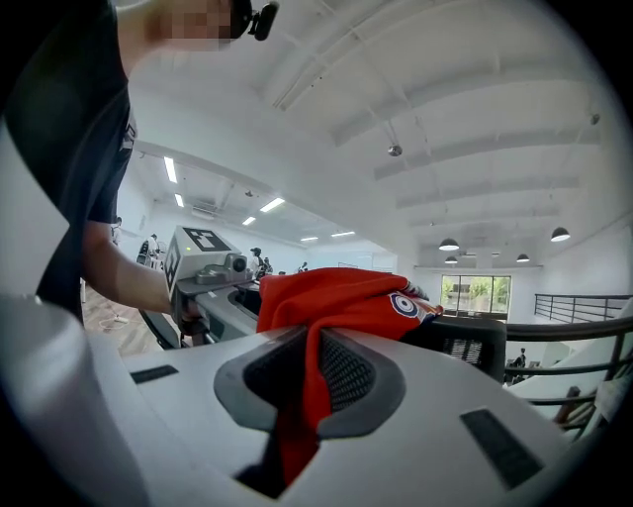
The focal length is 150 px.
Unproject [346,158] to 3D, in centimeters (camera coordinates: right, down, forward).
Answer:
(64.4, -191.0, 273.2)

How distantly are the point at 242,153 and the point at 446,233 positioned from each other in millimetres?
6094

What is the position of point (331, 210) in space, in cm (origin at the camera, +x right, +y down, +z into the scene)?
(30.4, -76.4, 264.5)

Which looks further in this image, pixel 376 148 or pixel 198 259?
pixel 376 148

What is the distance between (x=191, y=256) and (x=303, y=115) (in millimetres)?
2794

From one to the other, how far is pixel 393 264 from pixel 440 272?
8.761 ft

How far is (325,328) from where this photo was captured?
0.10m

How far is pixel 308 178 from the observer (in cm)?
224.4

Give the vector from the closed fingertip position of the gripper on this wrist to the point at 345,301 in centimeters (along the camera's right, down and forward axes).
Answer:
(3.0, -1.7, 0.1)

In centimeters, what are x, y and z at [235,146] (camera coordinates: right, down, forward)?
(-97.8, -131.8, 149.7)

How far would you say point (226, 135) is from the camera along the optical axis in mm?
1399

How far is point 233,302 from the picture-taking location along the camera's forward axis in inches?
5.72

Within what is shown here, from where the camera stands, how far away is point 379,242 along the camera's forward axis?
3742 mm

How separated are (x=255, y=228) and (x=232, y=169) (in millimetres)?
4618

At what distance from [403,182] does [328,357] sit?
4.16 meters

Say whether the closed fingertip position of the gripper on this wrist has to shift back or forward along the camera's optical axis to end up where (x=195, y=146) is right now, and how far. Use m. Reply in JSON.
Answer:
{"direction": "forward", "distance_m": 1.102}

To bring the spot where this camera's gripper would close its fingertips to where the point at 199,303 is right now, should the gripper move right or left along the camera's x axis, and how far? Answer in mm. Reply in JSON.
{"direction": "left", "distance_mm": 112}

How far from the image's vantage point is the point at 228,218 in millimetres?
5504

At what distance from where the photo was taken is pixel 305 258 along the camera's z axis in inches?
271.98

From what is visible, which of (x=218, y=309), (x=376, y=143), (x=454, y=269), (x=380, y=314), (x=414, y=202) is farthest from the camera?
(x=454, y=269)

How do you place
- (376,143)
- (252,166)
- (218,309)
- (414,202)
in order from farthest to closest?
1. (414,202)
2. (376,143)
3. (252,166)
4. (218,309)

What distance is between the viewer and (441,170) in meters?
2.48

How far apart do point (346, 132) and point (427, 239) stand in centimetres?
478.6

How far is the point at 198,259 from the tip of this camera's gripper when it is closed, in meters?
0.15

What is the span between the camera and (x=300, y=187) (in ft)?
7.17

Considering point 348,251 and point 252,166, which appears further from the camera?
point 348,251

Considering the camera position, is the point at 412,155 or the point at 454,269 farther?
the point at 454,269
